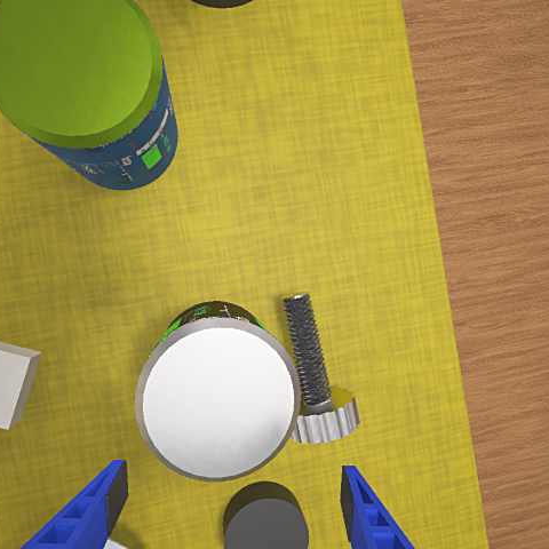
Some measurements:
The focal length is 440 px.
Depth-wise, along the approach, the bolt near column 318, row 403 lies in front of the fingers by 5.3 inches.
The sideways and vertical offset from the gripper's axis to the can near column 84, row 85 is 2.6 inches left and 5.2 inches up.
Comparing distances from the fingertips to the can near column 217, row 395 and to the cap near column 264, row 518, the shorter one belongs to the can.
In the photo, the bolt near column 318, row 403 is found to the right of the gripper.
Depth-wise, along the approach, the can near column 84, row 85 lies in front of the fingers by 2.9 inches.
